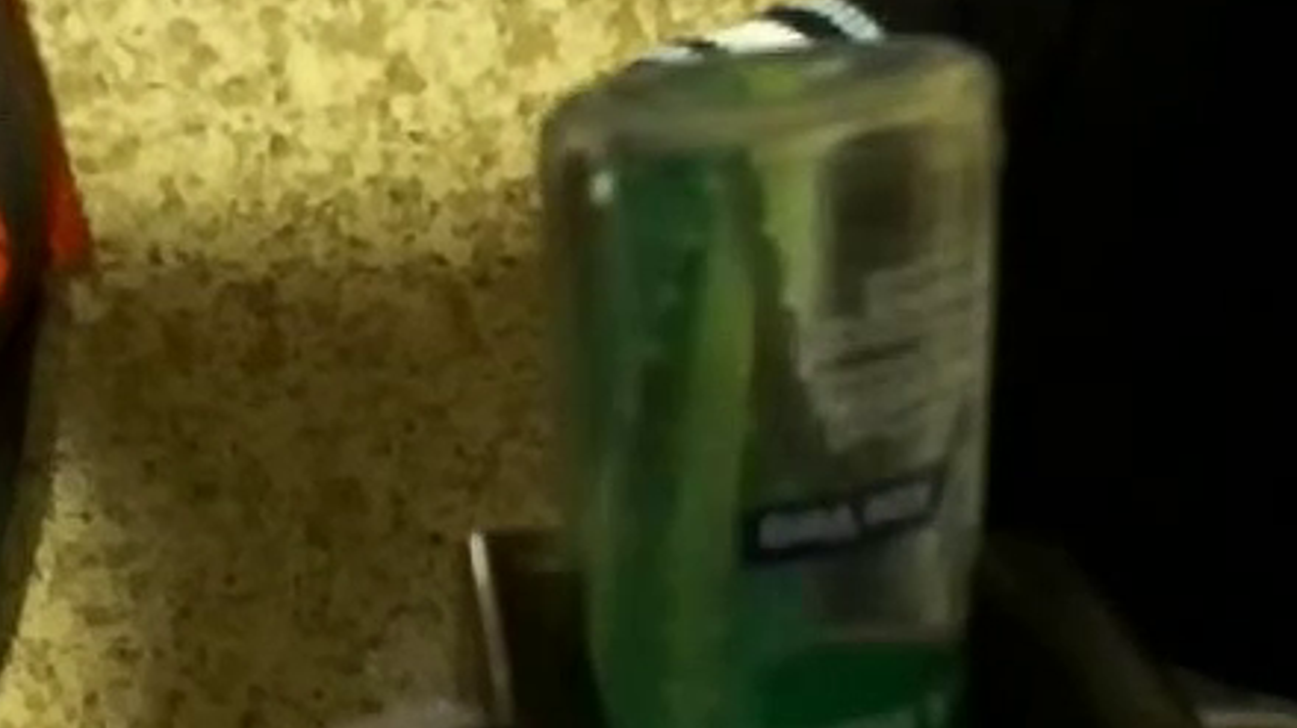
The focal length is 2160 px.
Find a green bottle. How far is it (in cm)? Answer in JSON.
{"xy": [764, 178], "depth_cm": 14.0}
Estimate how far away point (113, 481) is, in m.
0.36
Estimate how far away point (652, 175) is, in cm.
14.1
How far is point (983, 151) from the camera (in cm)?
14.9
